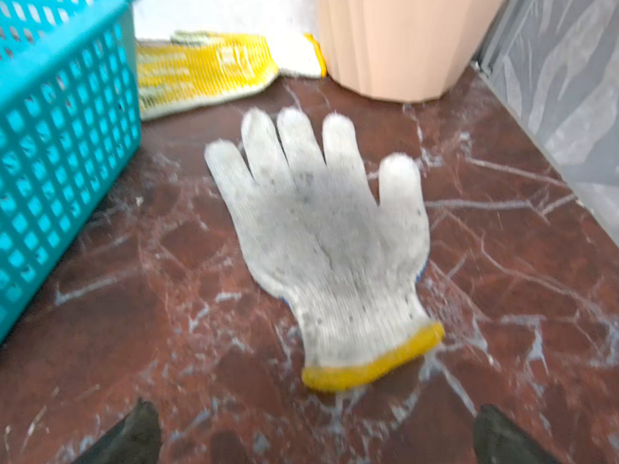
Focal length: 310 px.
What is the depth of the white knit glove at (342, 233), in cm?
21.9
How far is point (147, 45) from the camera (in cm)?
33.9
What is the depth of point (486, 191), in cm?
25.4
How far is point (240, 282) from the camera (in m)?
0.19
